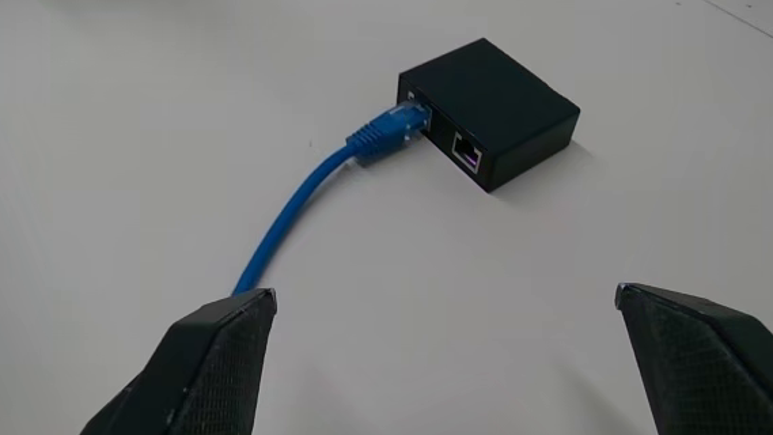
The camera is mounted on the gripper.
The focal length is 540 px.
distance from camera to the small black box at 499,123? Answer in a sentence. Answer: Seen from the camera, the small black box at 499,123 lies at a depth of 18.5cm.
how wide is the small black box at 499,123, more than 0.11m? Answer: no
